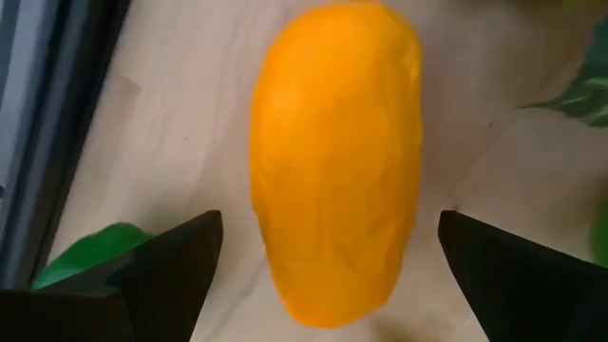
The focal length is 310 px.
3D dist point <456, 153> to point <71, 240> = 215 millimeters
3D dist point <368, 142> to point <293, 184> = 23 millimeters
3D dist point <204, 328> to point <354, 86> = 169 millimeters
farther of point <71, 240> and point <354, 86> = point <71, 240>
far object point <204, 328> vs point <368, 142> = point <204, 328>
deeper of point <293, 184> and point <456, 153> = point <456, 153>
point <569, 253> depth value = 118 millimeters
